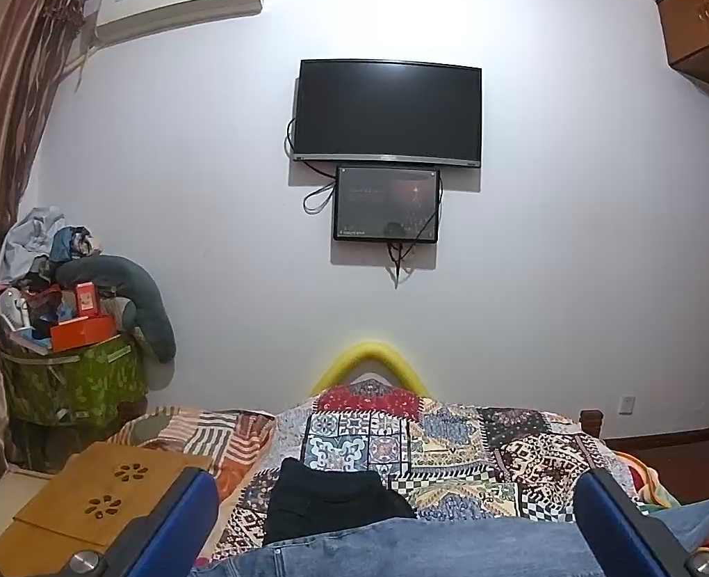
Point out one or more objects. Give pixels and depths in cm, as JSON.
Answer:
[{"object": "folded black garment", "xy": [324, 503], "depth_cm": 62.6}, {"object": "wooden lap desk", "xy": [94, 507], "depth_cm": 61.0}, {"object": "cluttered green bin", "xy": [67, 374], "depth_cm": 125.9}, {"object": "patchwork bed cover", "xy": [450, 451], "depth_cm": 78.5}]

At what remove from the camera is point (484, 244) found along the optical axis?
5.446 ft

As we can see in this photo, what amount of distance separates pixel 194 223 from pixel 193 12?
100.2cm

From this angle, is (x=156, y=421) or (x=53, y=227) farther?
(x=53, y=227)

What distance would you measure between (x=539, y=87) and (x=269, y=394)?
1.749 m

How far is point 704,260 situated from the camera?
5.345ft

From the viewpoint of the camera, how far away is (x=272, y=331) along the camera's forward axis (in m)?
1.711

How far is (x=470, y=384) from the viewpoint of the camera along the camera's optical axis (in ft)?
5.629

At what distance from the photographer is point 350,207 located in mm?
1593

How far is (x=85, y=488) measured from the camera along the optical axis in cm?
66.1

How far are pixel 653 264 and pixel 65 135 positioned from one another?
2859 mm

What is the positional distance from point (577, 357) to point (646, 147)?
106.5 cm

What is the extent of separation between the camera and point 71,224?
167.7 cm

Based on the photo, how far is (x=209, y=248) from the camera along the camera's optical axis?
1686 mm

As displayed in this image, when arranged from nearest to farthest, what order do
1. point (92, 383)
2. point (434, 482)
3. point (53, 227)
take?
point (434, 482) < point (92, 383) < point (53, 227)

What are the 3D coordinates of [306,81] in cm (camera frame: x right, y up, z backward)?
(-20.4, 82.4, -156.0)

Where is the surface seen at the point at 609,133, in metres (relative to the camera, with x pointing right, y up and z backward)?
(1.114, 0.745, -1.598)

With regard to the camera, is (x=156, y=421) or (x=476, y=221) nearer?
(x=156, y=421)
